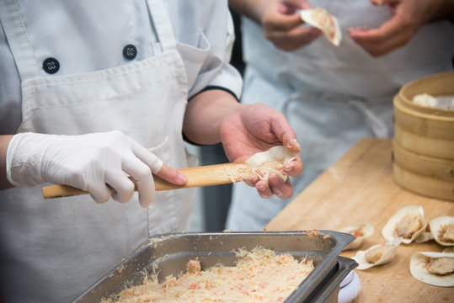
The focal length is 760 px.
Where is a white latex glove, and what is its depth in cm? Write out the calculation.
Position in the image: (84, 164)
Edge pixels: (7, 154), (157, 171)
Span in pixels = sqrt((157 - 7)^2 + (171 - 154)^2) = 151 px
Real span ≈ 17.4 cm
Depth = focal length * real span / span in pixels = 760 * 17.4 / 151 = 87.6 cm
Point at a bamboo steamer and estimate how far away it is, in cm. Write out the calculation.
Position in the image: (424, 139)
Edge pixels: (424, 77), (426, 194)
Span in pixels = sqrt((426 - 424)^2 + (194 - 77)^2) = 117 px
Real span ≈ 17.8 cm
Depth = focal length * real span / span in pixels = 760 * 17.8 / 117 = 115.6 cm
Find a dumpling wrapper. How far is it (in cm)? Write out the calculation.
Position in the image: (270, 162)
Edge pixels: (252, 168), (297, 154)
Span in pixels = sqrt((297 - 252)^2 + (168 - 154)^2) = 47 px
Real span ≈ 6.2 cm
Depth = focal length * real span / span in pixels = 760 * 6.2 / 47 = 100.3 cm
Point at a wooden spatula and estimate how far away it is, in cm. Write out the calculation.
Position in the image: (191, 175)
Edge pixels: (43, 194), (250, 170)
Span in pixels = sqrt((250 - 43)^2 + (194 - 170)^2) = 208 px
Real span ≈ 25.7 cm
Depth = focal length * real span / span in pixels = 760 * 25.7 / 208 = 93.9 cm
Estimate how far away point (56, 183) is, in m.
0.878
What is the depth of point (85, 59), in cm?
96.4
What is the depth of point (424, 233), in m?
1.034
